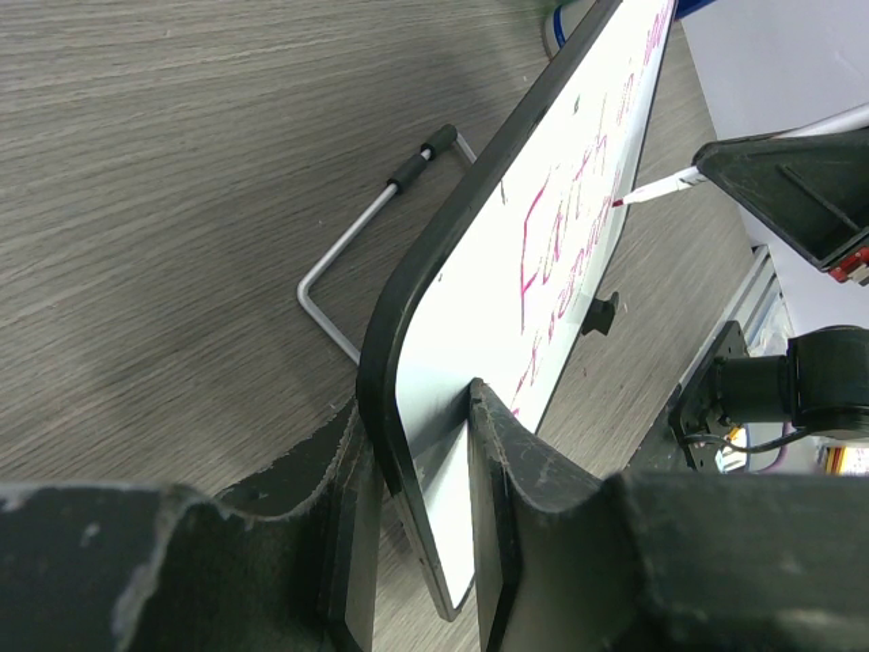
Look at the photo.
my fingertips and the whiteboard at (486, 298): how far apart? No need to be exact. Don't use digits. three centimetres
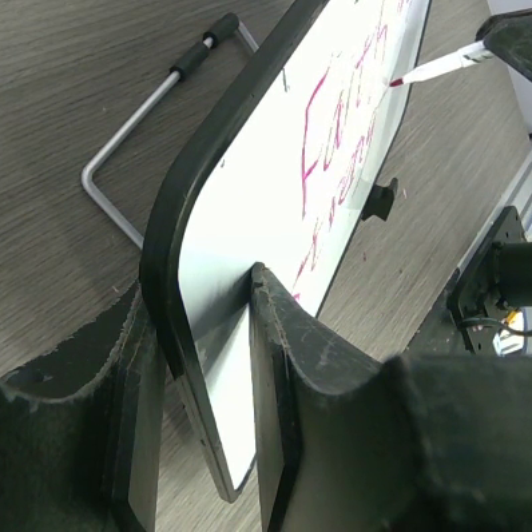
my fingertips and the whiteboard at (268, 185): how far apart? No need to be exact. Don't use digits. three centimetres
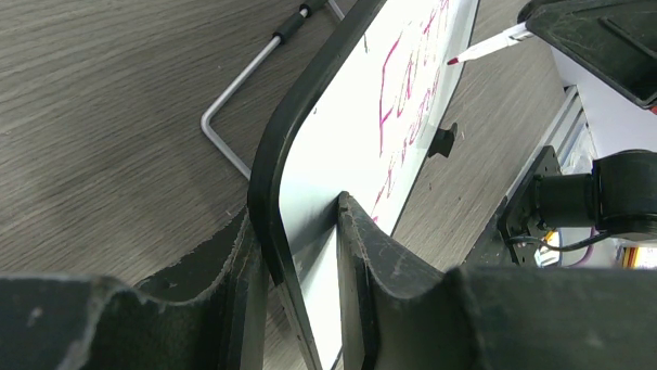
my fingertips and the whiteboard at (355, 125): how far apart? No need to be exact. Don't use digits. three centimetres
